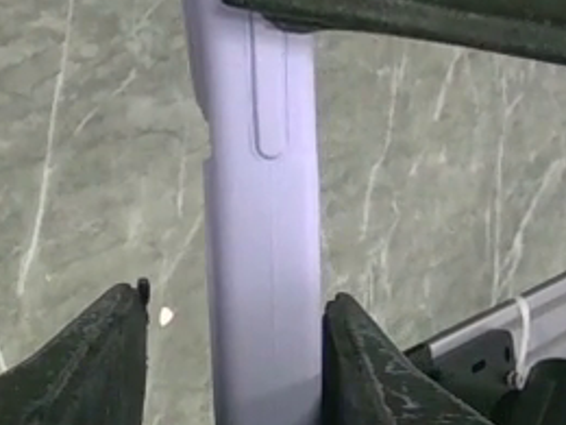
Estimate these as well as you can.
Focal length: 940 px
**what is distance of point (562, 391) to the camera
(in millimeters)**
It's roughly 501 mm from the lens.

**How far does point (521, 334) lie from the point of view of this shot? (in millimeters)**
Maybe 685 mm.

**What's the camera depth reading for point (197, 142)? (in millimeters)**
About 478 mm.

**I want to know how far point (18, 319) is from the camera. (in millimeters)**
The depth is 411 mm.

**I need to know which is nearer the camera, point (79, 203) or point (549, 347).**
I'd say point (79, 203).

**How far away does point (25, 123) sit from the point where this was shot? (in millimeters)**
That's 412 mm.

